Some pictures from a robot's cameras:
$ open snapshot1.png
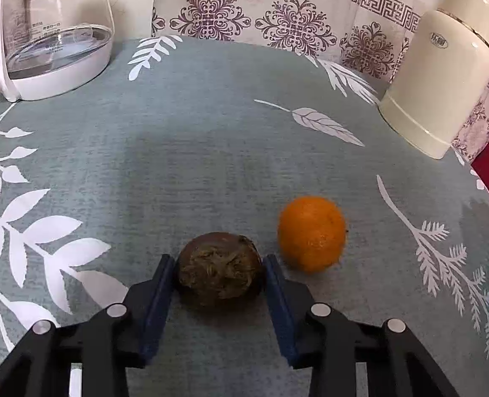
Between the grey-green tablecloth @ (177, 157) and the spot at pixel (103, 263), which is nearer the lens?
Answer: the spot at pixel (103, 263)
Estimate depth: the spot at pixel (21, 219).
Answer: 11.2 centimetres
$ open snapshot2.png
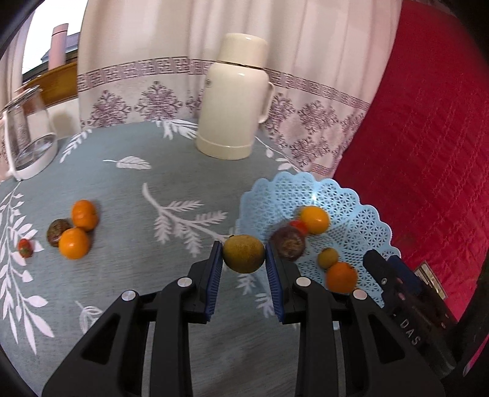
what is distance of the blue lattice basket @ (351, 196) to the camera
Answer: 25.3 centimetres
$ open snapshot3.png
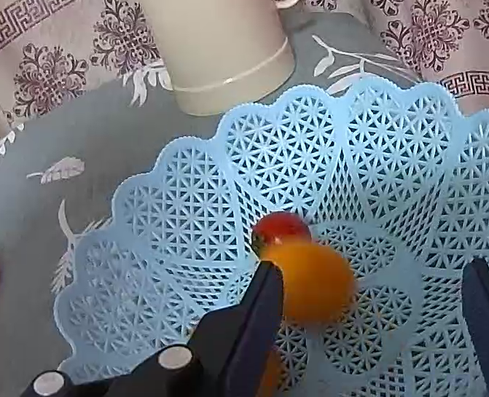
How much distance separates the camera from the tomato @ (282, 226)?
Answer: 22.3 centimetres
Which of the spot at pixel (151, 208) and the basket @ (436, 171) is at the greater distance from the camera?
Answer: the spot at pixel (151, 208)
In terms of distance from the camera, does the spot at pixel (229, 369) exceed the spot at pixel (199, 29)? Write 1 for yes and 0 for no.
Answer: 0
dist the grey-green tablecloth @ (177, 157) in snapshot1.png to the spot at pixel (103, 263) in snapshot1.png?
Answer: 8.7 centimetres
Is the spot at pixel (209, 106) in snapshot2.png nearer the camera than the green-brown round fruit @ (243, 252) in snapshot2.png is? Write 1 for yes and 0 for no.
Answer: 0
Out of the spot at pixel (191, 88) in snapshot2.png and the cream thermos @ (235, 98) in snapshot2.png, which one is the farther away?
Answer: the spot at pixel (191, 88) in snapshot2.png
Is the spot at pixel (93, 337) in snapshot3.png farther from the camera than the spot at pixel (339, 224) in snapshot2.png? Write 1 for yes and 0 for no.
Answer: 0
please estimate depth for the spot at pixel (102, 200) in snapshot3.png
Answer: 35.8 centimetres
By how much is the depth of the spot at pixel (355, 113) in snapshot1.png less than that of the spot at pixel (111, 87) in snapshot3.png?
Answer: 29.3 centimetres
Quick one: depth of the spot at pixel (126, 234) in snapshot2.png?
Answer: 19.4 centimetres
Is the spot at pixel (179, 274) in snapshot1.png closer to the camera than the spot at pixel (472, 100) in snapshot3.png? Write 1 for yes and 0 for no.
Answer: 1
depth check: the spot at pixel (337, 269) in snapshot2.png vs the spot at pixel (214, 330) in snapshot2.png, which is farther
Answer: the spot at pixel (337, 269) in snapshot2.png
